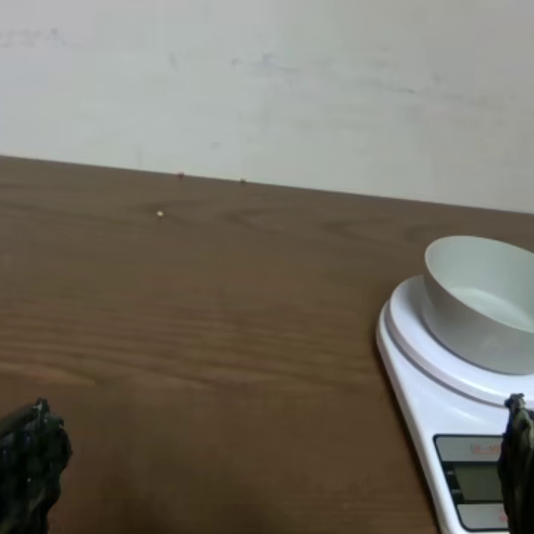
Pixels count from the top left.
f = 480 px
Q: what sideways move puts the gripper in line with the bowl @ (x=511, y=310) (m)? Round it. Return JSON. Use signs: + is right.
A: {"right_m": 0.17}
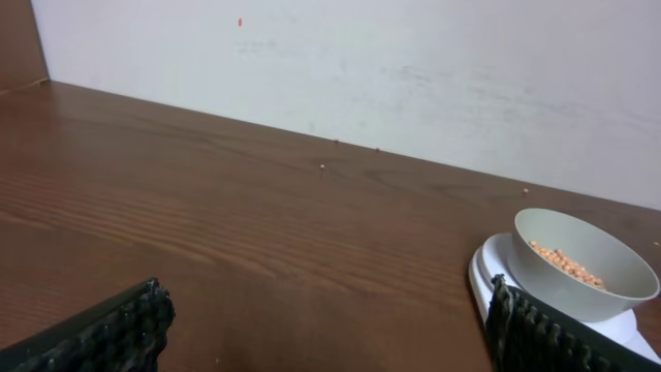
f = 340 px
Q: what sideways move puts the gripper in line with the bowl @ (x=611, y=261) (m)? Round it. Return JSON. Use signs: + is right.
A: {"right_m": 0.27}
